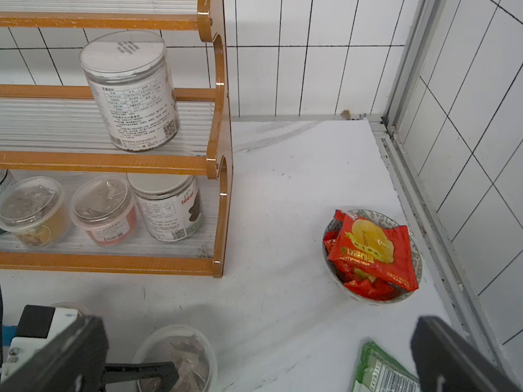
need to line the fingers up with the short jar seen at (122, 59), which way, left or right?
left
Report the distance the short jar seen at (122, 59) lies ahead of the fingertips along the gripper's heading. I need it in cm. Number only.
25.3
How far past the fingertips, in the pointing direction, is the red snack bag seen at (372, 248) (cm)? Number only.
23.5
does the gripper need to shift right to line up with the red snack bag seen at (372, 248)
Yes
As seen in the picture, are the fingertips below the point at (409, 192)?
Yes
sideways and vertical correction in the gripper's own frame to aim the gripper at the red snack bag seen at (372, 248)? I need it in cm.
13.4 right / 18.4 down
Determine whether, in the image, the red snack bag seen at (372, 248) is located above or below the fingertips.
Above
